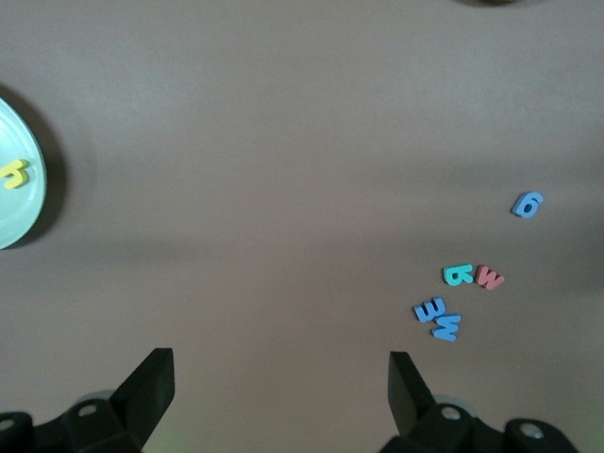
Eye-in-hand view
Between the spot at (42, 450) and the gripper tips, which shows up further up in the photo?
In the photo, the gripper tips appear further up.
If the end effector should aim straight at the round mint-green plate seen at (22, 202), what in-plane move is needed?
Slide 31.8 cm to the left and 7.2 cm up.
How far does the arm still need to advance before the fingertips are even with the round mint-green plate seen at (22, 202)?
The round mint-green plate seen at (22, 202) is 26.3 cm ahead.
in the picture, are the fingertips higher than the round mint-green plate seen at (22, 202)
No.
